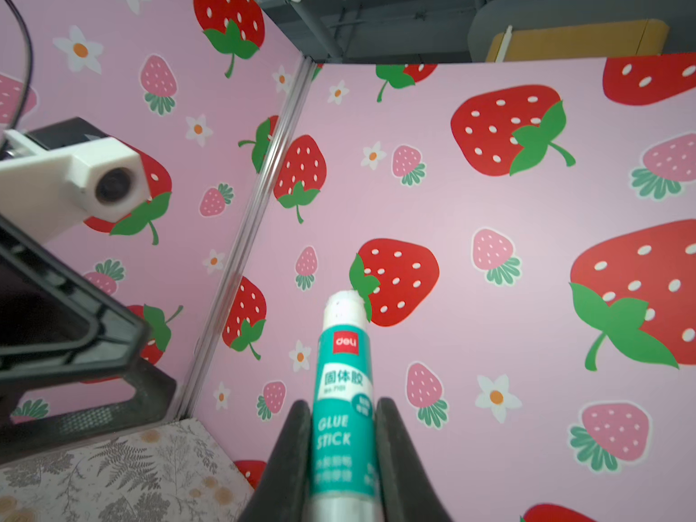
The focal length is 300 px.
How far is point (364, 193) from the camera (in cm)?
68.2
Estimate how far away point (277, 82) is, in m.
0.796
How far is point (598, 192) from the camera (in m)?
0.457
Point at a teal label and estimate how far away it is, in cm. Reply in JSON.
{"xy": [344, 470], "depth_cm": 7.1}
